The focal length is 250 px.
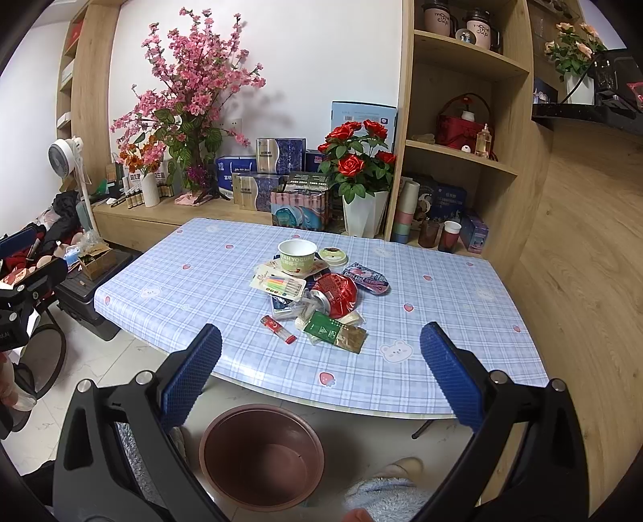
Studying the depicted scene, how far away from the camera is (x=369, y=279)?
620 millimetres

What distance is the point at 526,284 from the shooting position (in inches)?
25.75

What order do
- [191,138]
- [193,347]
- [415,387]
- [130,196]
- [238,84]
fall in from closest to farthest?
[193,347]
[415,387]
[238,84]
[191,138]
[130,196]

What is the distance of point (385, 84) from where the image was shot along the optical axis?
2.861 ft

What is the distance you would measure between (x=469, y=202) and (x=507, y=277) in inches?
16.02

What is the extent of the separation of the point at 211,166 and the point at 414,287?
43.71 inches

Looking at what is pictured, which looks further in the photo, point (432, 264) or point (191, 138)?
point (191, 138)

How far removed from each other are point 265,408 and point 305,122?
1.135 meters

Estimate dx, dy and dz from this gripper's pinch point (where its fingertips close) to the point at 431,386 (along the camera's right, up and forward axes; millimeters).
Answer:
(200, -200, 248)

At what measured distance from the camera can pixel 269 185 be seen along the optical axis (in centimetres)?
102.5

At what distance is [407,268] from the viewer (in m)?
0.716

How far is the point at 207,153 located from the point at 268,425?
4.327 feet

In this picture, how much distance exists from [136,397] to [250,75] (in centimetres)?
119.0

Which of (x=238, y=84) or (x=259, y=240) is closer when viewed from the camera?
(x=259, y=240)

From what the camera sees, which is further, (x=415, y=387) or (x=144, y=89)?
(x=144, y=89)

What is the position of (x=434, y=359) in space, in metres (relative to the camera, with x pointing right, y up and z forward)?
(0.050, -0.045, 0.095)

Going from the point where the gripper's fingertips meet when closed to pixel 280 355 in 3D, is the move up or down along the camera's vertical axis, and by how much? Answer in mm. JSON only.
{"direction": "down", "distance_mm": 148}

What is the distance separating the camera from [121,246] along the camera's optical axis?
1284 millimetres

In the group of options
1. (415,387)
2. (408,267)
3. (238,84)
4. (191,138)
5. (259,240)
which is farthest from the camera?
(191,138)

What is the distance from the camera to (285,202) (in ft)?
2.892

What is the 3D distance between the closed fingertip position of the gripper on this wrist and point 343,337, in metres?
0.351

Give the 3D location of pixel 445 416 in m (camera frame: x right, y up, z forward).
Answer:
(0.224, -0.291, 0.340)

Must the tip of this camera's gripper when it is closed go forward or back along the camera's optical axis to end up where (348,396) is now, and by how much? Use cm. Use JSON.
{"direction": "forward", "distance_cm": 24.4}

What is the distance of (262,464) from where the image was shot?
1.685ft

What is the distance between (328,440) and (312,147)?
48.19 inches

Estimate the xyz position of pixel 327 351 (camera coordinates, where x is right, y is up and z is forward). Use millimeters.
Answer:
(11, -180, 451)

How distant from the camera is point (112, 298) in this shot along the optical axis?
0.497m
